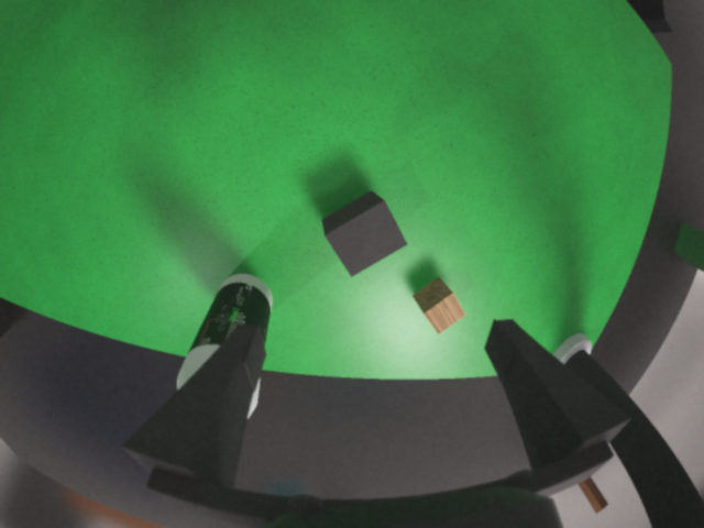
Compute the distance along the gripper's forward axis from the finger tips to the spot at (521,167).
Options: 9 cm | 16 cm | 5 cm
16 cm
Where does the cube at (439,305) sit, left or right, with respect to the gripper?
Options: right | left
right
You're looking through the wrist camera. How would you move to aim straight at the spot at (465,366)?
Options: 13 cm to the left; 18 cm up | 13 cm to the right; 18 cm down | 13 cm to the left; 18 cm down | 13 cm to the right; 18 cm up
13 cm to the right; 18 cm down
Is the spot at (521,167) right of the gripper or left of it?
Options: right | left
right
